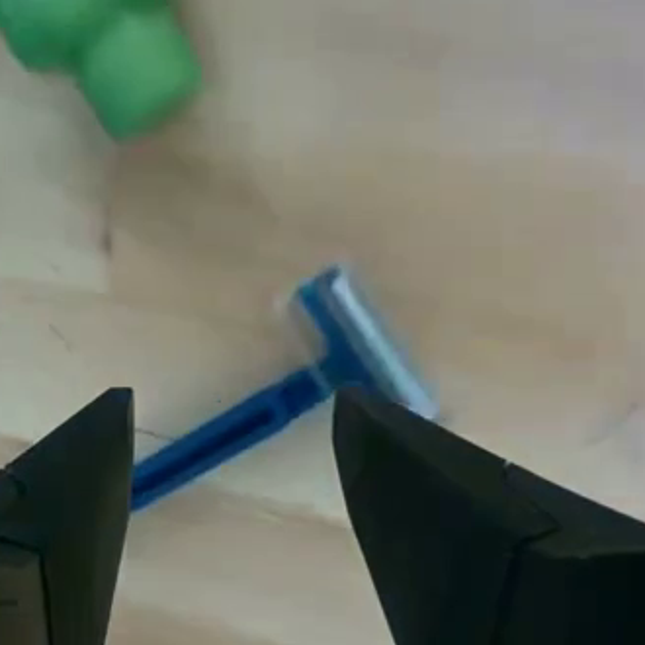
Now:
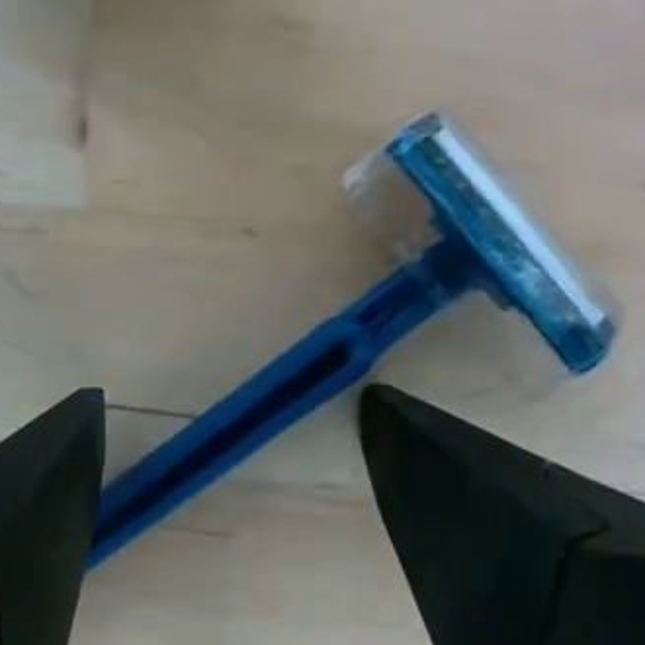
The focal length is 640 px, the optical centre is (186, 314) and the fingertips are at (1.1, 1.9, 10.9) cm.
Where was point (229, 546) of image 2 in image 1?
[202, 537]
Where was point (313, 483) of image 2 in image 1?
[260, 497]
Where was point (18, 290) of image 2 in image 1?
[63, 342]
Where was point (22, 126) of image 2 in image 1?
[67, 236]
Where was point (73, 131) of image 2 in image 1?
[101, 243]
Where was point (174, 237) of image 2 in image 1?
[164, 322]
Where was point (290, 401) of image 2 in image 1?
[234, 440]
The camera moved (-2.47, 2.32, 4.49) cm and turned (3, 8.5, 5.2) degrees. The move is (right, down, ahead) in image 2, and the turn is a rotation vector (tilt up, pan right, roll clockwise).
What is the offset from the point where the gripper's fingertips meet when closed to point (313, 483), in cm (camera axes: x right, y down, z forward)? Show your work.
In image 1: (260, 497)
Lens distortion: small
Without the rotation = (260, 497) rotated by (-3, -8.5, -5.2) degrees = (183, 529)
Parallax in x = 183 - 313 = -130 px
Pixels from centre = 183 - 186 = -3 px
Depth = (focal length × move right - pixels from centre × move ahead) / parallax = (640 × (-2.47) - (-3) × 4.49) / (-130) = (-1580.8 - (-13.47)) / (-130) = -1567.33 / (-130) = 12.1 cm
Right of the camera = (x - centre x) × depth / focal length = (313 - 186) × 12.1 / 640 = 2.4 cm
Down from the camera = (y - centre y) × depth / focal length = (483 - 314) × 12.1 / 640 = 3.2 cm
Offset = (right, down, depth) - fingertips = (2.4, 3.2, 12.1) - (1.1, 1.9, 10.9) = (1.3, 1.3, 1.2) cm
Would the fingertips close on that exact spot? maybe
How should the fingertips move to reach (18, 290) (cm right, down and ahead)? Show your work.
In image 1: (63, 342)
Lens distortion: small
Without the rotation = (63, 342) rotated by (-3, -8.5, -5.2) degrees = (-35, 394)
Parallax in y = 394 - 290 = 104 px
Pixels from centre = 394 - 314 = 80 px
Depth = (focal length × move down - pixels from centre × move ahead) / parallax = (640 × 2.32 - 80 × 4.49) / 104 = (1484.8 - 359.2) / 104 = 1125.6 / 104 = 10.8 cm
Right of the camera = (x - centre x) × depth / focal length = (18 - 186) × 10.8 / 640 = -2.8 cm
Down from the camera = (y - centre y) × depth / focal length = (290 - 314) × 10.8 / 640 = -0.4 cm
Offset = (right, down, depth) - fingertips = (-2.8, -0.4, 10.8) - (1.1, 1.9, 10.9) = (-3.9, -2.3, -0.1) cm
Would the fingertips close on that exact spot? no
